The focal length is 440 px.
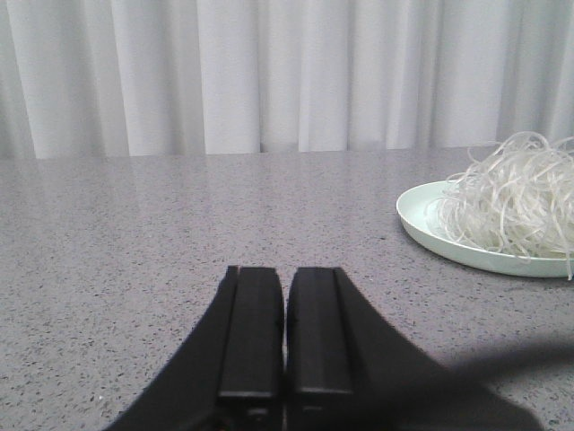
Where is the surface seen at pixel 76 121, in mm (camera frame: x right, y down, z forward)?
(-346, -121, 726)

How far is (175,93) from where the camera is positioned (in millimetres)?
730

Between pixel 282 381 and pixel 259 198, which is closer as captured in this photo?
pixel 282 381

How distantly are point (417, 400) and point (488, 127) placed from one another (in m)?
0.74

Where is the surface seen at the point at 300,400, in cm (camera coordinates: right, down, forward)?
(0.2, 3.4, 7.4)

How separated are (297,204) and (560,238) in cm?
26.0

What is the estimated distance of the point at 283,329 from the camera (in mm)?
95

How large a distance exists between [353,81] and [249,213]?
14.46 inches

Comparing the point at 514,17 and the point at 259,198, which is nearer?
the point at 259,198

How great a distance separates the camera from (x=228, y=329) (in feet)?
0.28

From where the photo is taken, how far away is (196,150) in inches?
29.67

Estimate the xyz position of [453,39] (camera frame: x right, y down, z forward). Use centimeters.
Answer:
(26.2, -24.6, 70.2)

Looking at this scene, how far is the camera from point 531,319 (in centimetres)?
27.2

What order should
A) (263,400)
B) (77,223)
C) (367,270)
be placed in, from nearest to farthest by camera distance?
(263,400)
(367,270)
(77,223)

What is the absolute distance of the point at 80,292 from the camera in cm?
32.6

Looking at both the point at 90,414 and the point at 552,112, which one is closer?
the point at 90,414

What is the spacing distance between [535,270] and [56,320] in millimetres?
325

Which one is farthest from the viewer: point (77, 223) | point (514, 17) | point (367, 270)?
point (514, 17)

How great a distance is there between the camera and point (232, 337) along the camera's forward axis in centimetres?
8.4

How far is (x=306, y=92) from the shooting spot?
2.277 ft

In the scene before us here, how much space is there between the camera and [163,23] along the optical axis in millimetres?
686

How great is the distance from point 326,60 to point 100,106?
0.38 m

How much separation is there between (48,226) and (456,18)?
0.64 m
